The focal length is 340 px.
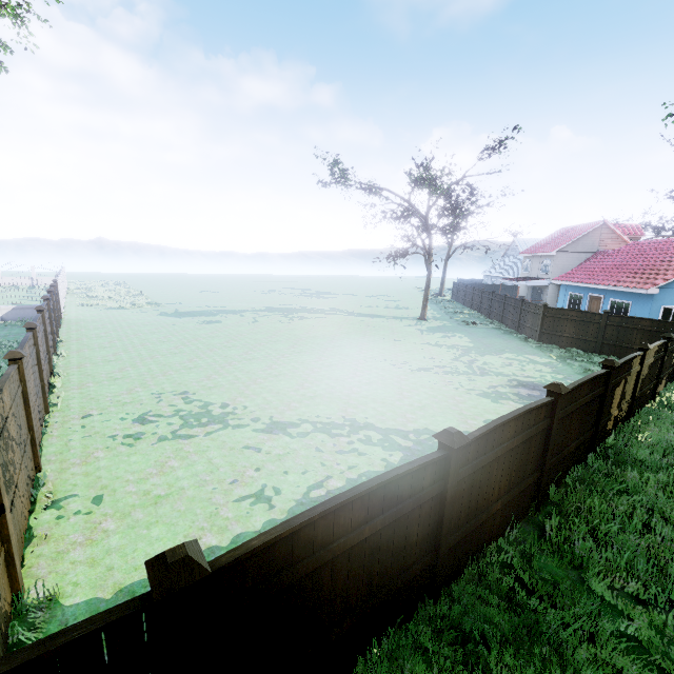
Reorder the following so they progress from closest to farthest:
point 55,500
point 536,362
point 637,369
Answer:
point 55,500
point 637,369
point 536,362

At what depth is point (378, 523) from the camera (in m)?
3.42

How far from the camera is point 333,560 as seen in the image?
10.4 feet

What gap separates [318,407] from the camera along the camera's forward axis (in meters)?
10.6

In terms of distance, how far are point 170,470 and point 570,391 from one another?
820cm

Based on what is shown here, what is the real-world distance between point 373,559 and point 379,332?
63.1 ft

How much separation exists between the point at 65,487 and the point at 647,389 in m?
15.9

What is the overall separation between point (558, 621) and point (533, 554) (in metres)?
1.05

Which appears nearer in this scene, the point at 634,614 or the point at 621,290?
the point at 634,614

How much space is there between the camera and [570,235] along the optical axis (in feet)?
117

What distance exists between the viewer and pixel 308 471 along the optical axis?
7348mm

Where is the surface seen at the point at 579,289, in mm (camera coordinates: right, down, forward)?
(18300, -3612, 25406)

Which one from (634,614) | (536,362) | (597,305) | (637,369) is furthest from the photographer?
(597,305)

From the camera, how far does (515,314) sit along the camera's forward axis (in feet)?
80.7

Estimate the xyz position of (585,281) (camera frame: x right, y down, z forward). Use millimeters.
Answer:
(17548, -3912, 23844)

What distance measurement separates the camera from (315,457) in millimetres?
7871

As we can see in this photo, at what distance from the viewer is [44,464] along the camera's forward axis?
23.5ft

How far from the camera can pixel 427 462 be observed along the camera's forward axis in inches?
147

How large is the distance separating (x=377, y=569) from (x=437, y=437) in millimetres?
1559

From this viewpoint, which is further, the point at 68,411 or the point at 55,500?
the point at 68,411

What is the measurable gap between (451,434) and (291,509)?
147 inches

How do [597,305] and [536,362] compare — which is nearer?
[536,362]

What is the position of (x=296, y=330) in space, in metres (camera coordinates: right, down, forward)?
(-2.64, -0.45, 21.94)
